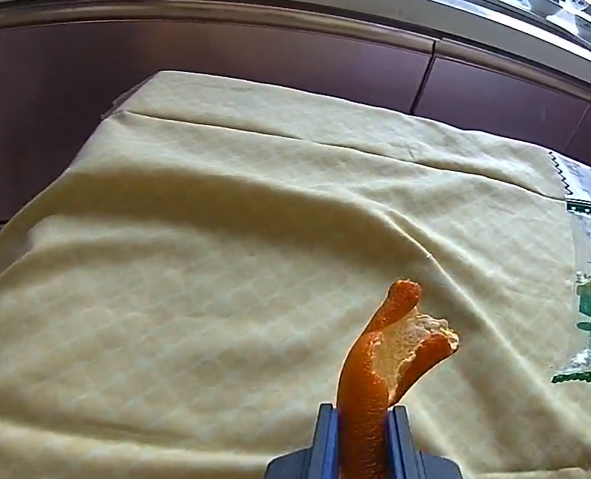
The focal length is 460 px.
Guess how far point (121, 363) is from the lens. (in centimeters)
Roughly 16.3 cm.
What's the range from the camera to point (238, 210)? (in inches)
The camera is 9.2 in from point (238, 210).
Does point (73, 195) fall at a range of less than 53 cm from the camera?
yes
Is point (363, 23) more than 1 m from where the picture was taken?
no
